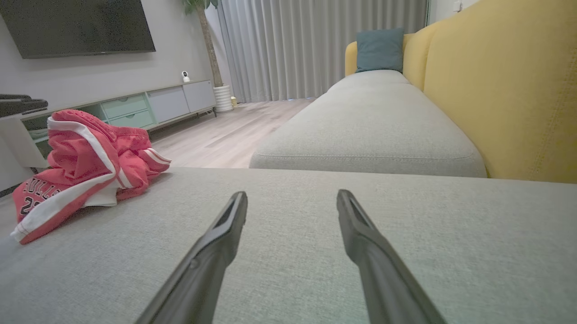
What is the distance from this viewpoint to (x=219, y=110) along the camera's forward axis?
10.900 ft

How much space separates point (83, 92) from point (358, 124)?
98.98 inches

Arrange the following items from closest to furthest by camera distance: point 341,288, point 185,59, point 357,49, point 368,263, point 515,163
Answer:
point 368,263
point 341,288
point 515,163
point 357,49
point 185,59

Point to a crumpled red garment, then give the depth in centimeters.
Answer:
[85, 153], 30.2 centimeters

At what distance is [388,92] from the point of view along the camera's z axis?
1013mm

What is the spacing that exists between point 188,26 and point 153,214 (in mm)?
3569

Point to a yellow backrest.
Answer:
[505, 89]

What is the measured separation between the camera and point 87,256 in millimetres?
239

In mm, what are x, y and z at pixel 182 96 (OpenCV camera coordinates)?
(-1230, -972, 2543)

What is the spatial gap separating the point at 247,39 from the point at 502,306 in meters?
4.166

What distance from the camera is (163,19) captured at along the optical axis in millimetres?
2581

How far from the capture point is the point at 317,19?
10.106 feet

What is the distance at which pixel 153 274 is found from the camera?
20.2cm

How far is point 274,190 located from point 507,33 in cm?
57.4

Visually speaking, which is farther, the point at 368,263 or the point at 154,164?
the point at 154,164

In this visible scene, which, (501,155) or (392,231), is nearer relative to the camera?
(392,231)

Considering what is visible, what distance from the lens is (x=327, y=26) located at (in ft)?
10.135

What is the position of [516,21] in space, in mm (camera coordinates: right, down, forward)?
(441, -308, 397)

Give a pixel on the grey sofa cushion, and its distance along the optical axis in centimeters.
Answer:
(405, 234), 20.2 centimeters

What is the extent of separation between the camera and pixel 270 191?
1.025 feet
